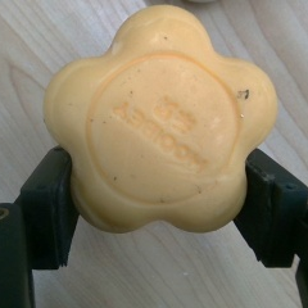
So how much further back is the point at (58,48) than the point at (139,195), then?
I'd say 2.1 in.
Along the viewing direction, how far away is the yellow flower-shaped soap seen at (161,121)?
It's roughly 2.7 in from the lens.
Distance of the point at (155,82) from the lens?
The point at (155,82) sits about 2.6 in away.
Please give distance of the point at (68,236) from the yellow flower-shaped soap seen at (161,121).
I'd say 1.6 in.
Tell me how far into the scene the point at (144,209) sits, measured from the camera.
Its depth is about 2.9 in.
